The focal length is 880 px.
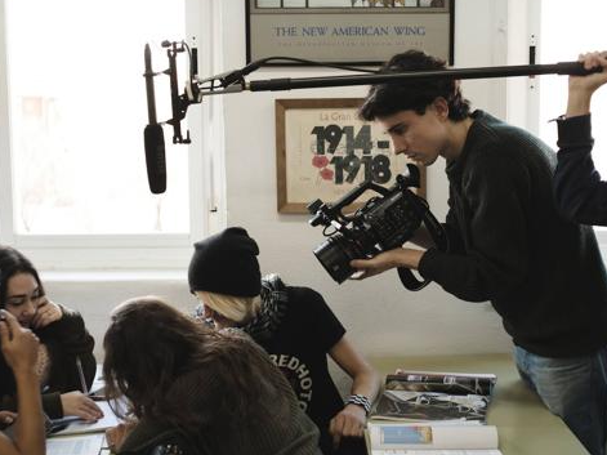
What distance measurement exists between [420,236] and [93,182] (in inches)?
49.2

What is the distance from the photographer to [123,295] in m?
2.71

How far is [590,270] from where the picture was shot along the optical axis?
1.86 meters

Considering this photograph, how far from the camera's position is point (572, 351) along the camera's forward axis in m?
1.87

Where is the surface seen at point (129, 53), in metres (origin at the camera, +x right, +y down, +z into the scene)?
(-0.56, -0.56, 2.84)

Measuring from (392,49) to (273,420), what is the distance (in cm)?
136

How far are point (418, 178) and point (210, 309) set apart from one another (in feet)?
1.90

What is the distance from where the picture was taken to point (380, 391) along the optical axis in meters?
2.18

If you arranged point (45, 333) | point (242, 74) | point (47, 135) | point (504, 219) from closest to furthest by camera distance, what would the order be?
1. point (242, 74)
2. point (504, 219)
3. point (45, 333)
4. point (47, 135)

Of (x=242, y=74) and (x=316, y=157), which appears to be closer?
(x=242, y=74)

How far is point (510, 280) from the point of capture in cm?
180

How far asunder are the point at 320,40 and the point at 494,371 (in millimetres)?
1053

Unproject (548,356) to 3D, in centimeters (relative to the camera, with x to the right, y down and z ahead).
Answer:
(53, 28, 190)

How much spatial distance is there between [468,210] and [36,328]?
1.14 meters

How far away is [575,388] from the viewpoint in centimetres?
191

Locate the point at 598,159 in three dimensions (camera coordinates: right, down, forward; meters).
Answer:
(0.94, -0.22, 2.81)

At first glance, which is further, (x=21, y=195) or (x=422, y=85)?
(x=21, y=195)

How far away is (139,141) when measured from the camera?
2.89 meters

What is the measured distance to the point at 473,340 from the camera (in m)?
2.68

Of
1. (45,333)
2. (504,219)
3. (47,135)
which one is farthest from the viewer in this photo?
(47,135)

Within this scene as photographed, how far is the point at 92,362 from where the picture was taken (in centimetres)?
231

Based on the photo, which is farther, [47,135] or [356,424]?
[47,135]

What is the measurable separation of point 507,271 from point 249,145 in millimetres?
1043
